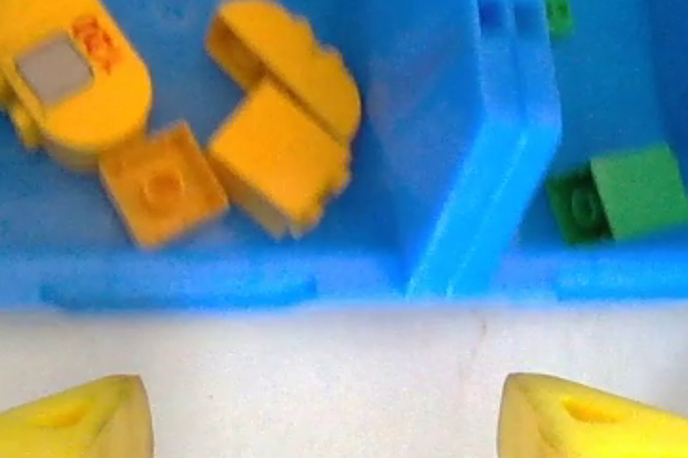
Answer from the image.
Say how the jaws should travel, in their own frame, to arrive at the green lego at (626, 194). 11.3 centimetres to the right, then 6.7 centimetres down, then 17.1 centimetres forward
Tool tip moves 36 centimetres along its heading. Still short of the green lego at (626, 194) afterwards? no
